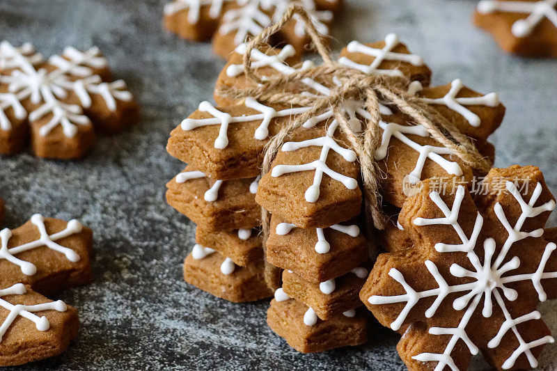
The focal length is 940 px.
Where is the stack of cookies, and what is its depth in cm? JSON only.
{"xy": [309, 187], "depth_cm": 22.9}
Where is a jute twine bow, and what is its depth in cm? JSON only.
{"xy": [335, 102], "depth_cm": 24.9}
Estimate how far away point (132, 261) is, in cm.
28.5
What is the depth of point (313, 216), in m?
0.227
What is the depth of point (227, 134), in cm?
24.2
